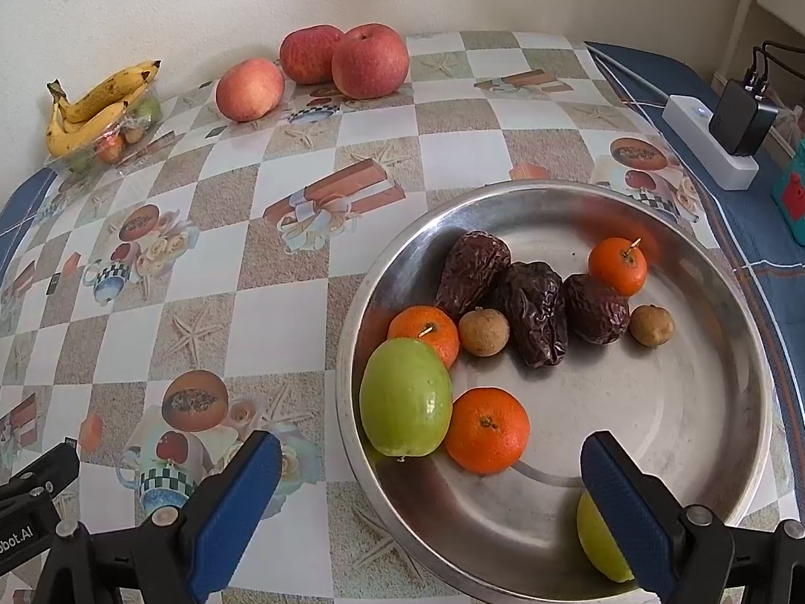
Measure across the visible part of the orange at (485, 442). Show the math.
Real size ≈ 3.9 cm
Endpoints: (478, 475), (498, 388)
Apparent size = √((498 − 478)² + (475 − 388)²) = 89 px
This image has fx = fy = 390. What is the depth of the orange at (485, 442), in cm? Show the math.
Distance = focal length × real size / apparent size = 390 × 3.9 / 89 = 17.1 cm
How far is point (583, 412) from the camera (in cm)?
18.7
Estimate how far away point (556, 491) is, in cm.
17.0
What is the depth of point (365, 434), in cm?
16.1
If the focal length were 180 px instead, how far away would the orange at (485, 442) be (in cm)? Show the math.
Distance = focal length × real size / apparent size = 180 × 3.9 / 89 = 7.9 cm
